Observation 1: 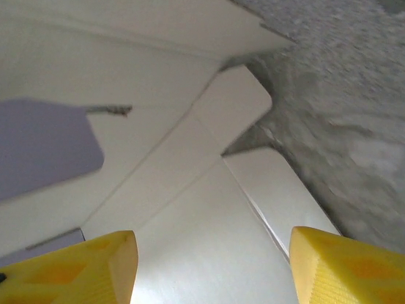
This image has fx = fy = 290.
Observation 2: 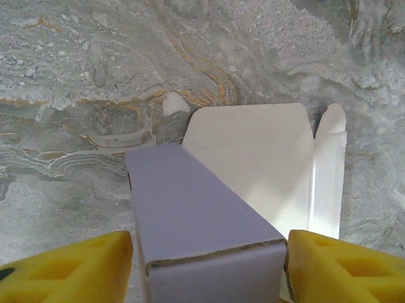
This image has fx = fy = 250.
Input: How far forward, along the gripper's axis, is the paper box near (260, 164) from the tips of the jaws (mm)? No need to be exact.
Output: 136
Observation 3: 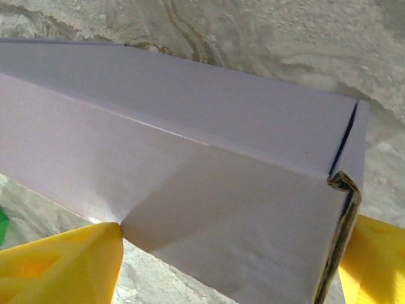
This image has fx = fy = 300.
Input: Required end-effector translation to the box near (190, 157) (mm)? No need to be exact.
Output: left: 9, up: 31, back: 6
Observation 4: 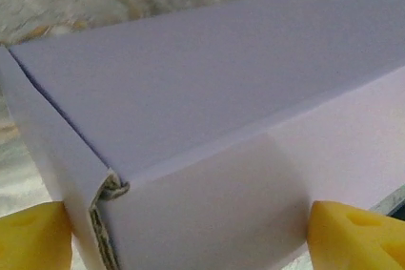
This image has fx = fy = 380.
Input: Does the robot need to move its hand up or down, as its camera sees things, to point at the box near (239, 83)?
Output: up
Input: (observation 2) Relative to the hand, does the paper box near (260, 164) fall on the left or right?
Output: right
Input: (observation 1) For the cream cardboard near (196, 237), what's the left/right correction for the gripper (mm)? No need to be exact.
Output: left: 11
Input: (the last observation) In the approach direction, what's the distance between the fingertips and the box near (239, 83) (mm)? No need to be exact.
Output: 18
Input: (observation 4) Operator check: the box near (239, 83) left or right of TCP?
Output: right
